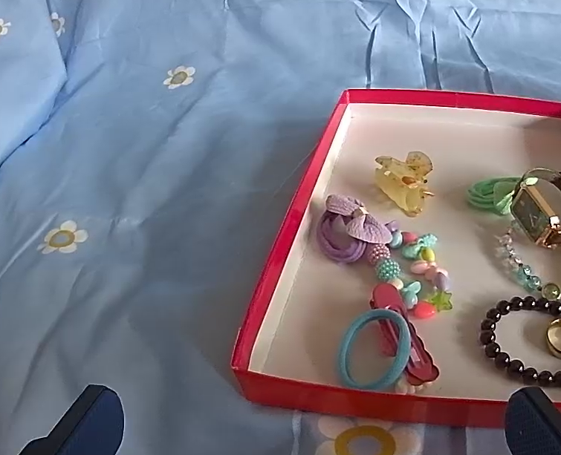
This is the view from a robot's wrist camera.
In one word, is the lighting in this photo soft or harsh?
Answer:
Soft
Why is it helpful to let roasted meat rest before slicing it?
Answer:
Resting helps the meat keep more of its juices when it is cut.
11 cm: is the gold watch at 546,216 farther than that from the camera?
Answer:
Yes.
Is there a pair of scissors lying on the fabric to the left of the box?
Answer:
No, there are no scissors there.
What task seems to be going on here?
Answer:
Picking up or sorting small accessories
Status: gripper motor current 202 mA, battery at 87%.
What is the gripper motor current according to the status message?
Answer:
202 mA
